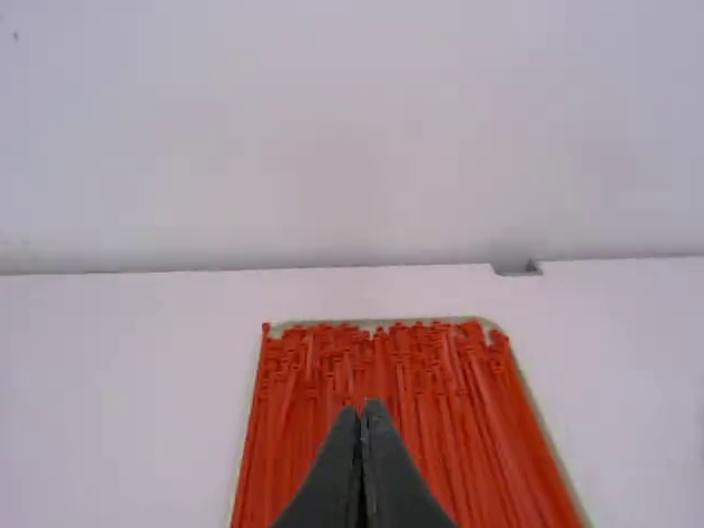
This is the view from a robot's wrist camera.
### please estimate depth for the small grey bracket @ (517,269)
62.1 cm

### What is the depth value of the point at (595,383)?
42.6 cm

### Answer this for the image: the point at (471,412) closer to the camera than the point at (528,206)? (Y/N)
Y

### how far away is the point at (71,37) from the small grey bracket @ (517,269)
59.9 cm

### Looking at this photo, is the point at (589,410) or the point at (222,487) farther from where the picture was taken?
the point at (589,410)

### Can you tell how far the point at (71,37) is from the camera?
44.2 cm

